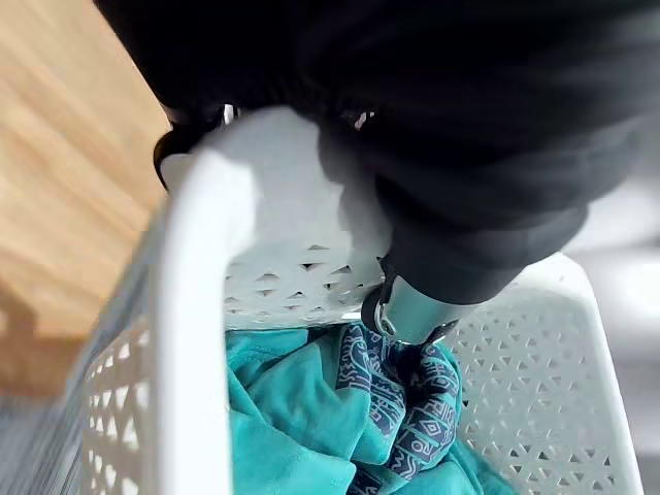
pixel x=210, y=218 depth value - 2.5 inches
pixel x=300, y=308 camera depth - 5.4 inches
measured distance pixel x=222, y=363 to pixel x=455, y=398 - 7.3 inches
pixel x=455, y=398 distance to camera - 8.1 inches
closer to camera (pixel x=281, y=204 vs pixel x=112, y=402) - pixel x=281, y=204
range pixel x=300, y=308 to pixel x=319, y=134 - 3.3 inches
